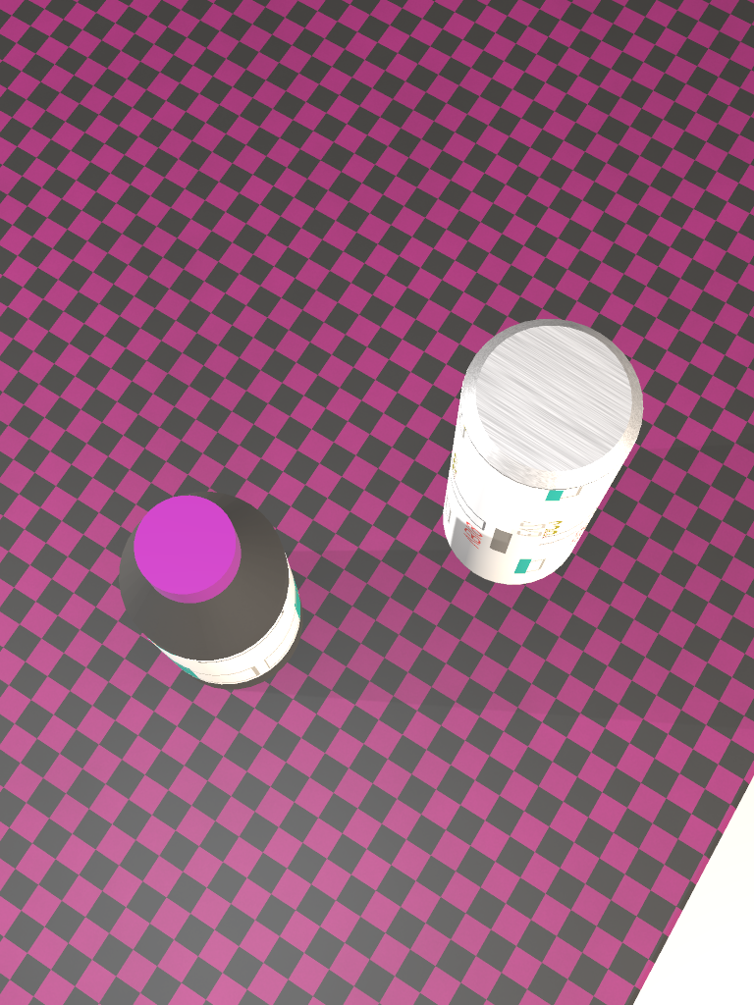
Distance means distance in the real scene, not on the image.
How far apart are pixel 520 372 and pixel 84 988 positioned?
267 millimetres

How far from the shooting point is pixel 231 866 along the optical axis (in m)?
0.45

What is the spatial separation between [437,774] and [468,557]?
81mm

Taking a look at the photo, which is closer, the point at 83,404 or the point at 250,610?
the point at 250,610

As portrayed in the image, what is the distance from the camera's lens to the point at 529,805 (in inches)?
17.88

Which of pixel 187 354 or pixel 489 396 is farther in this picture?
pixel 187 354

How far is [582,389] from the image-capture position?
0.36 metres

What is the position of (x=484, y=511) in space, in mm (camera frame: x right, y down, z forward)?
(35, 3, 397)

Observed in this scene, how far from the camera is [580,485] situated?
0.35m

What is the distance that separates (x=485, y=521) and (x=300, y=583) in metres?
0.10

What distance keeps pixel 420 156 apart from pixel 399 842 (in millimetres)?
284

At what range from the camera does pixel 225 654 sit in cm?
39.4

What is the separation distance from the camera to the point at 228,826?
0.45 m

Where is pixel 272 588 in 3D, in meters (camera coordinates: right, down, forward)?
(-0.033, 0.027, 0.390)

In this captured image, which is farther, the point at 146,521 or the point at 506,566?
the point at 506,566

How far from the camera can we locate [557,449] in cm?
35.2

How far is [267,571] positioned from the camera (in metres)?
0.39
